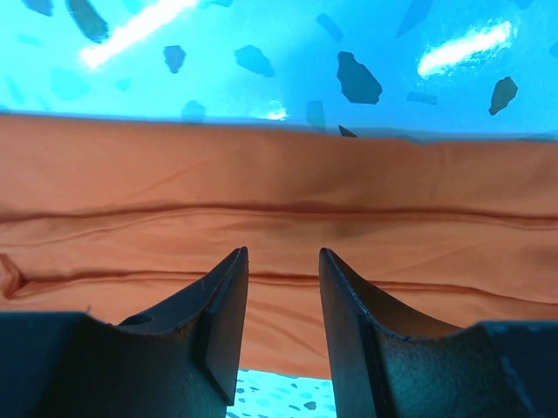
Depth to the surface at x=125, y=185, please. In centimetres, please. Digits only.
17.6
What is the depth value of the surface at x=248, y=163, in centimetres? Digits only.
15.4
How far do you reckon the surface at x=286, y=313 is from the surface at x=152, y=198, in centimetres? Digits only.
10.9
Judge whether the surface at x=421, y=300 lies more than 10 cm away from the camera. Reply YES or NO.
YES
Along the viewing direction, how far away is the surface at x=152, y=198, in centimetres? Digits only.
17.7
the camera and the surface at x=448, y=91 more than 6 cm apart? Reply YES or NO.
YES
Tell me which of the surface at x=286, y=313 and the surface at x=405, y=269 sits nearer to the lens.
surface at x=405, y=269
